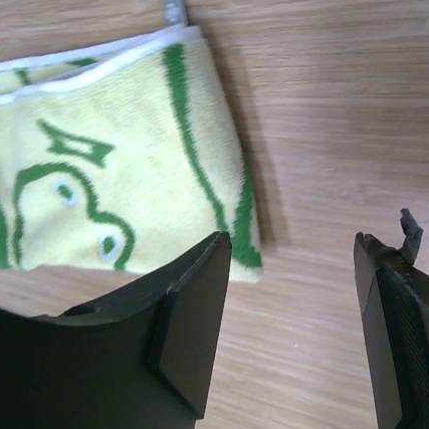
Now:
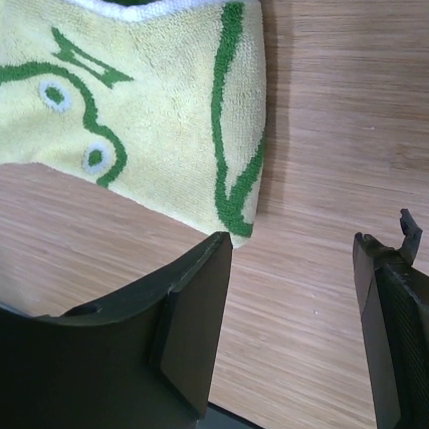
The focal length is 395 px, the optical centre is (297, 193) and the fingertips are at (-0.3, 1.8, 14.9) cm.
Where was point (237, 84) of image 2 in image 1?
[201, 121]
